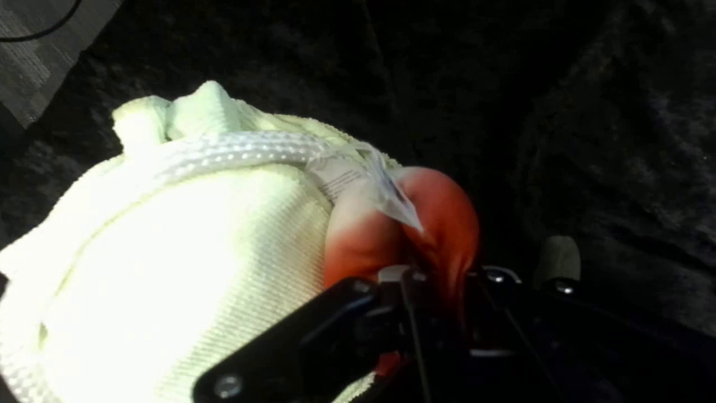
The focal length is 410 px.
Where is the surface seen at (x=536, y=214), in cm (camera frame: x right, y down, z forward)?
(8.7, 0.5, 20.2)

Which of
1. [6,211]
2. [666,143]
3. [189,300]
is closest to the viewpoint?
[189,300]

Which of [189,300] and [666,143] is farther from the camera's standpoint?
[666,143]

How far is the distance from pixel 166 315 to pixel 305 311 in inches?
3.34

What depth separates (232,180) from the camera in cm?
17.1

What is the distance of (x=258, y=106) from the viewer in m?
0.220

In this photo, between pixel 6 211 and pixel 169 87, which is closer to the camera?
pixel 169 87

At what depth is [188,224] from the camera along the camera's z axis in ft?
0.546

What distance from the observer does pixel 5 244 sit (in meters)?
0.251

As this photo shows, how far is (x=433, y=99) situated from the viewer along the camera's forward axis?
0.206 metres

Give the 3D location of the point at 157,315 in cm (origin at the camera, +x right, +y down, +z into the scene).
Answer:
(-8.1, 4.5, 16.5)

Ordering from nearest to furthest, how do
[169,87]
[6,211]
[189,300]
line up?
[189,300] → [169,87] → [6,211]

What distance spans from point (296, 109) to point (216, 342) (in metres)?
0.120

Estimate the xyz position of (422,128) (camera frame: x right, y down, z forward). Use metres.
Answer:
(0.031, -0.038, 0.208)

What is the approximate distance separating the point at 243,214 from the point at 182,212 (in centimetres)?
2.5

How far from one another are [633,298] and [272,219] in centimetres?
17.5

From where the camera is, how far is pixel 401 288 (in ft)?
0.400

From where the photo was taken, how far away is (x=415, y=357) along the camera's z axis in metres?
0.086

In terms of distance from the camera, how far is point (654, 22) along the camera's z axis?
0.616 ft

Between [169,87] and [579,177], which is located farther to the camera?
[169,87]

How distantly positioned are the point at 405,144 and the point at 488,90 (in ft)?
0.158

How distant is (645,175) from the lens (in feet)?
0.633

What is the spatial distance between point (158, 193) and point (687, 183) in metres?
0.235
